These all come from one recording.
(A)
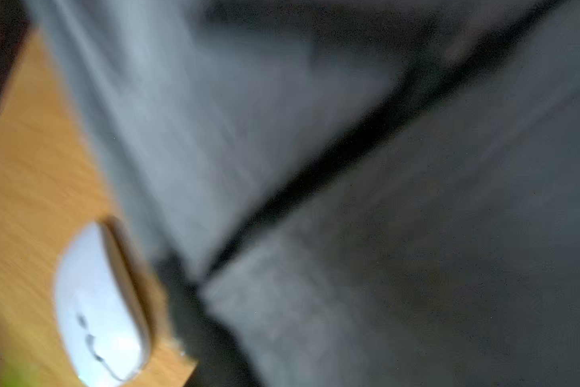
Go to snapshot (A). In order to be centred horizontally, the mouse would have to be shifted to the right.
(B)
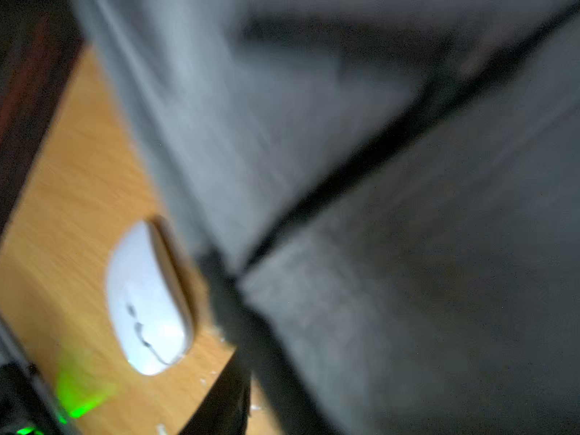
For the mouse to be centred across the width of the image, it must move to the right.
